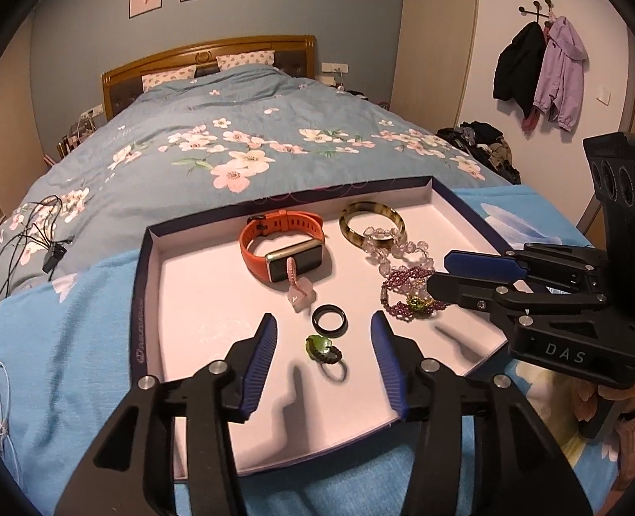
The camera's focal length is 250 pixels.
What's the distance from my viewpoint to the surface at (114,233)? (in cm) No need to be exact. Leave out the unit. 29
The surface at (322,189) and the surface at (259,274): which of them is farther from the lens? surface at (322,189)
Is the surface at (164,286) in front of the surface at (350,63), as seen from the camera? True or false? true
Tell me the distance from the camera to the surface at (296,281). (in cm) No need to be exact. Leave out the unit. 17
